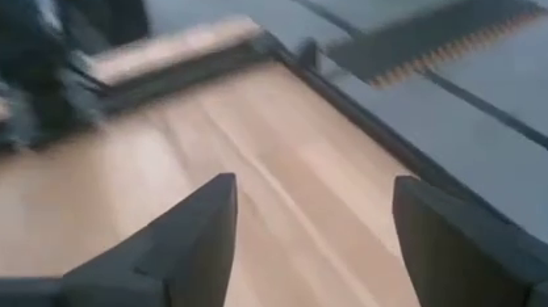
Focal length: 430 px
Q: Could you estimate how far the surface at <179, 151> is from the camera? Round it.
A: 0.60 m
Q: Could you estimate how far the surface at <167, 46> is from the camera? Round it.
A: 0.81 m
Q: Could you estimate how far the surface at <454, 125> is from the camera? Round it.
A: 2.00 m
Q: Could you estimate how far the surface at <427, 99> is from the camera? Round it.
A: 2.18 m
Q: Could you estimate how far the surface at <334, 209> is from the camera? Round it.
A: 0.50 m
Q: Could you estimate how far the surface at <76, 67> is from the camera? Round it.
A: 0.59 m
